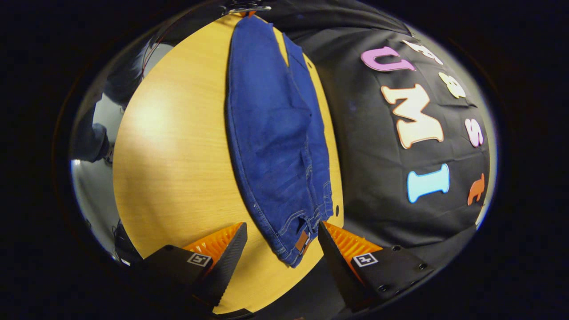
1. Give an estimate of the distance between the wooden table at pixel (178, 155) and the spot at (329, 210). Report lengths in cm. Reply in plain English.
Straight-line distance, the wooden table at pixel (178, 155) to the spot at (329, 210): 47.5 centimeters.
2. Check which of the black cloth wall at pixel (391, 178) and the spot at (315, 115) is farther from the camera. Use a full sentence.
Between the black cloth wall at pixel (391, 178) and the spot at (315, 115), the more distant from the lens is the black cloth wall at pixel (391, 178).
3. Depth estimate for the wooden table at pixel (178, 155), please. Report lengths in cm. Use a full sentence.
The wooden table at pixel (178, 155) is at a depth of 12.1 centimeters.
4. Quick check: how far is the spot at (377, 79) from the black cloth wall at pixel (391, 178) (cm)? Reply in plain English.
Straight-line distance, the spot at (377, 79) to the black cloth wall at pixel (391, 178): 62.7 centimeters.
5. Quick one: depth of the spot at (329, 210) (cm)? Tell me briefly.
The depth of the spot at (329, 210) is 45.9 centimeters.
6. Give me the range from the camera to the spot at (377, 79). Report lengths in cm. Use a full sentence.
Relative to the camera, the spot at (377, 79) sits at a depth of 54.6 centimeters.
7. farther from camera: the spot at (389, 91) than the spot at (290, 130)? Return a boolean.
true
